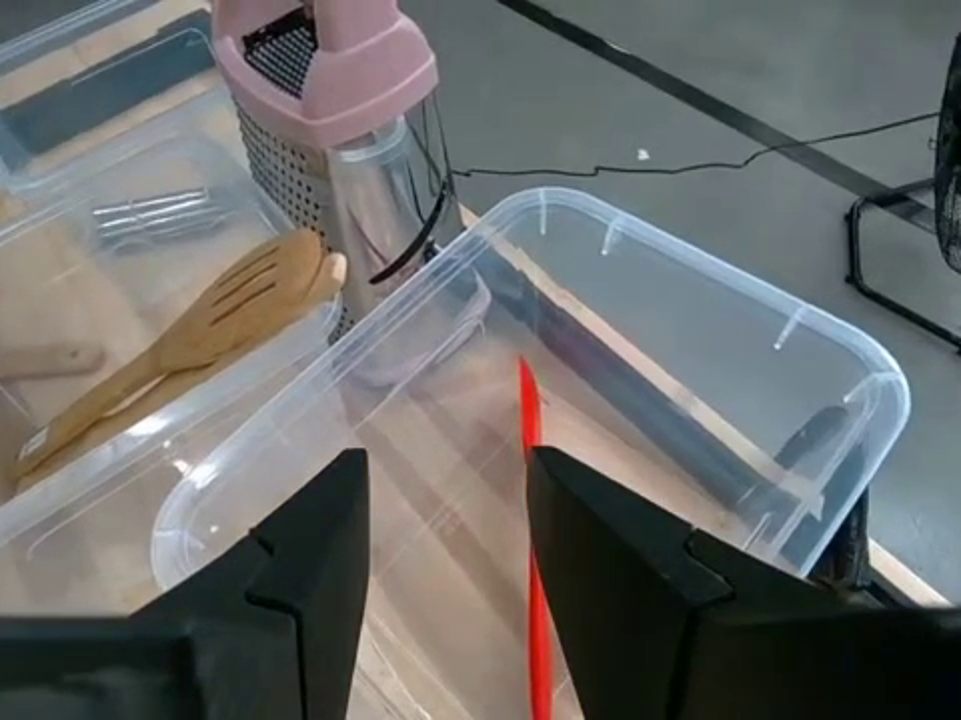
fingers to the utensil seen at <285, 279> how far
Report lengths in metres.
0.21 metres.
